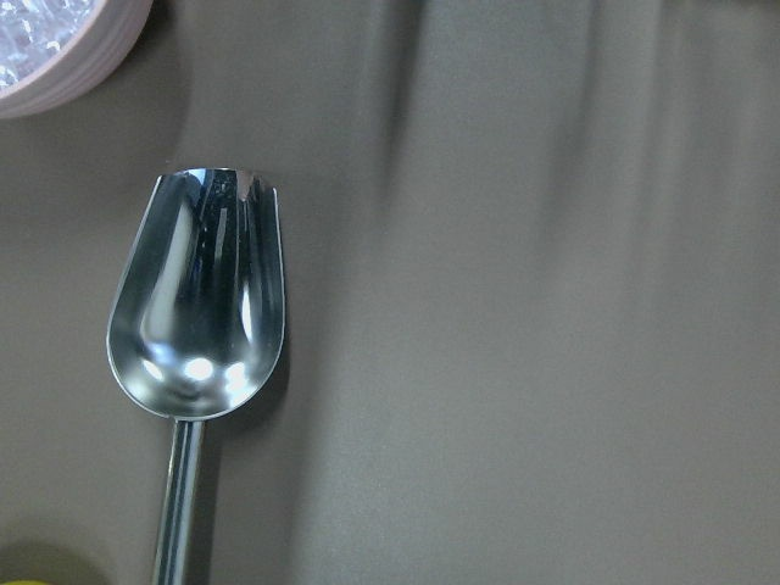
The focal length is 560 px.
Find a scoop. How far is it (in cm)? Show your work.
Pixel: (196, 323)
Endpoints: (109, 351), (255, 393)
Size in pixels = sqrt((255 - 109)**2 + (393 - 351)**2) = 152 px
Physical size ~ 8.4 cm
Depth = focal length * physical size / size in pixels = 560 * 8.4 / 152 = 30.9 cm
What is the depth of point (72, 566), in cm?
35.9
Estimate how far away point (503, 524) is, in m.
0.355
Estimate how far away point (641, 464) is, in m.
0.352
